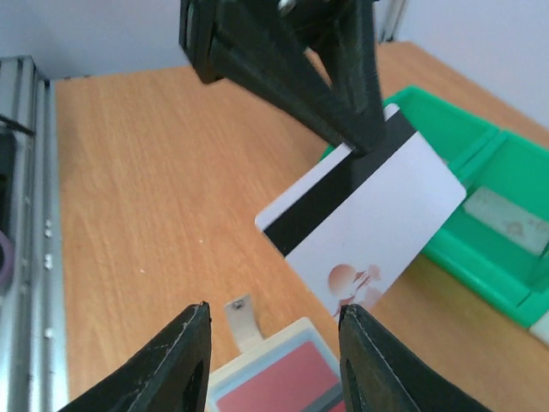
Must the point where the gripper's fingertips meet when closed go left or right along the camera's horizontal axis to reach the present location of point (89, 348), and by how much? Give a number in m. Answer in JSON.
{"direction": "left", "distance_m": 0.143}

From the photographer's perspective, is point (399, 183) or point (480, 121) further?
point (480, 121)

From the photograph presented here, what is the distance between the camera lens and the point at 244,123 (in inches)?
18.90

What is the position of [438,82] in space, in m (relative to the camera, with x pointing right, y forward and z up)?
(0.308, 0.619, 0.223)

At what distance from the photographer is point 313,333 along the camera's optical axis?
0.280 meters

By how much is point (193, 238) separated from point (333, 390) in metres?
0.186

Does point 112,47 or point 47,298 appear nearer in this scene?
point 47,298

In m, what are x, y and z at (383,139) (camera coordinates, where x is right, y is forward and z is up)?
(0.045, 0.136, 0.026)

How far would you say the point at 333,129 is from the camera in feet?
0.442

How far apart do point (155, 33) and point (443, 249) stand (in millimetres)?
574

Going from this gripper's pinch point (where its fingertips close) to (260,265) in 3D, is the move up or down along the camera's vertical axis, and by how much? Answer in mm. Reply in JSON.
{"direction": "down", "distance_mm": 26}

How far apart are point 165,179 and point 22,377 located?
22.1 centimetres

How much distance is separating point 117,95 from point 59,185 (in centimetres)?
19.3

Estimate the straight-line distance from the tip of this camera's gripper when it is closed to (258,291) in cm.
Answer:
21.6

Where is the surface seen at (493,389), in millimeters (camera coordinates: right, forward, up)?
(175, 264, -147)

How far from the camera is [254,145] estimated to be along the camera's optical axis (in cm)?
44.8

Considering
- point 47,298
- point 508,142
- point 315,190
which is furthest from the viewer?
point 508,142

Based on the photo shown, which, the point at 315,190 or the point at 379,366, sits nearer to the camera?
the point at 379,366

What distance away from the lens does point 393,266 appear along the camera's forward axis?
129 millimetres

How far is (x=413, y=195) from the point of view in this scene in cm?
13.8

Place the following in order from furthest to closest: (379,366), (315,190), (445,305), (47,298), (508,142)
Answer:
(508,142), (445,305), (47,298), (315,190), (379,366)

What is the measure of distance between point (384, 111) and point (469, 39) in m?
0.639

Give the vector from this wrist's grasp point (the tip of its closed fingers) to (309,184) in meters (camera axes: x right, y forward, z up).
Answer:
(0.013, 0.032, 0.041)

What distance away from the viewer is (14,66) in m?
0.527

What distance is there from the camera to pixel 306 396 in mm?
243

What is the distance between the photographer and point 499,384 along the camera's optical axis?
0.266m

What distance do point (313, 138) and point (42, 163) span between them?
34.0cm
